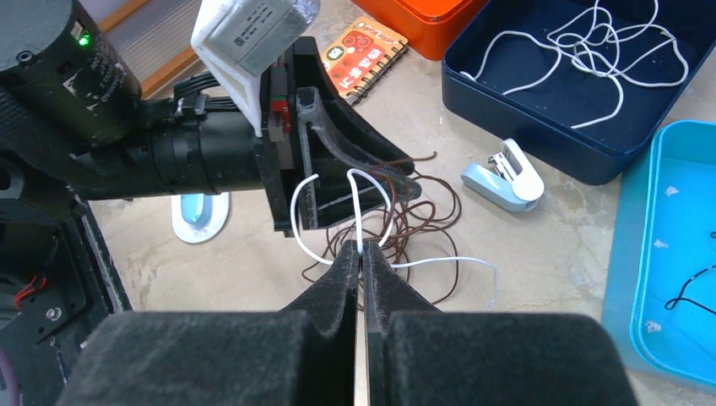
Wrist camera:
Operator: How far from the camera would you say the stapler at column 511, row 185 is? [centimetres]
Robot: 31.8 centimetres.
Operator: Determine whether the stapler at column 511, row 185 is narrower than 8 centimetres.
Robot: Yep.
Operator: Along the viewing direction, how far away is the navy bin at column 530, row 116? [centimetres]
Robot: 30.6 centimetres.
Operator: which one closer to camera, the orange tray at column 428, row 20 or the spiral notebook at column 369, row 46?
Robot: The orange tray.
